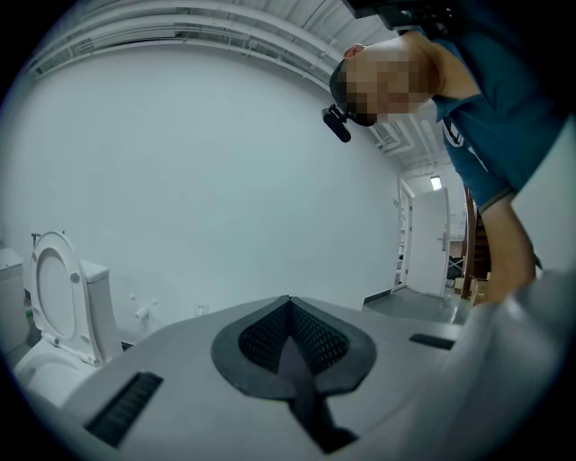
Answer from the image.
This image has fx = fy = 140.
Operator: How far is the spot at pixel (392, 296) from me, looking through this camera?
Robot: 1.72 metres.
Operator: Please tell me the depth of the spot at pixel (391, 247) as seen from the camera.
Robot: 1.76 metres.
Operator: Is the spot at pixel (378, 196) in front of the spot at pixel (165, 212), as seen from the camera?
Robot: No.
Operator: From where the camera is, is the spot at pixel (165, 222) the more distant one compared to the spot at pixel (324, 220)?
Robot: No.
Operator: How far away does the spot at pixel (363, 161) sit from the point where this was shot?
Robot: 1.42 metres.
